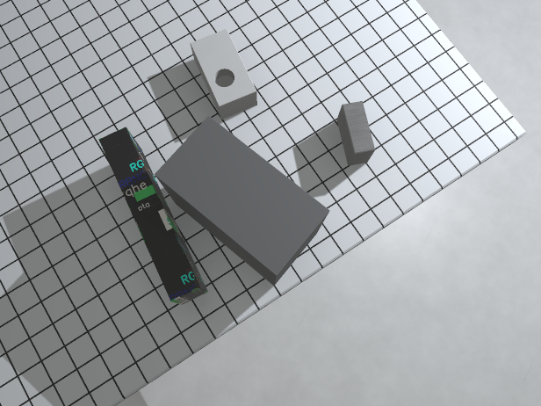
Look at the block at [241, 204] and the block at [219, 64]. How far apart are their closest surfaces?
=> 1.7 inches.
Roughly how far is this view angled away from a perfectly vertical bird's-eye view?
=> 15 deg.
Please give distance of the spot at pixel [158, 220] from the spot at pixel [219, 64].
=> 7.3 inches.
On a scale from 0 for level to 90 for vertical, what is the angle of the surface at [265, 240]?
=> 0 deg.
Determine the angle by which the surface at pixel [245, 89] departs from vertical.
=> 89 deg.
